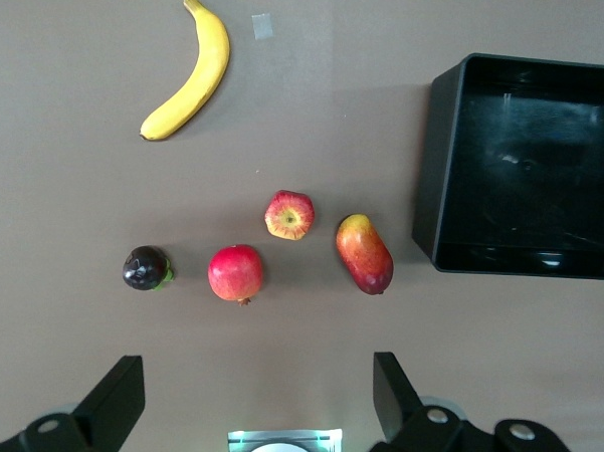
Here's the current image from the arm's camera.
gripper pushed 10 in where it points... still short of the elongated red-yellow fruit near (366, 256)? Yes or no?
Yes
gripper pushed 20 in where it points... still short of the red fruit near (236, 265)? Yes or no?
No
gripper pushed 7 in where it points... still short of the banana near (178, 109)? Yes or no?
Yes
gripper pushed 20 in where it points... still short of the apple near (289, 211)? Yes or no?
No
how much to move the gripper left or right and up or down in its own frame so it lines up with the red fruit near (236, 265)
56 mm left; 37 mm down
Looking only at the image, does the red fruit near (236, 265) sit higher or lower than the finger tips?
Higher
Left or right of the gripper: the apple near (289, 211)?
Right
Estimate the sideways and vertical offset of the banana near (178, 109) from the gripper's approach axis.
128 mm left; 168 mm up
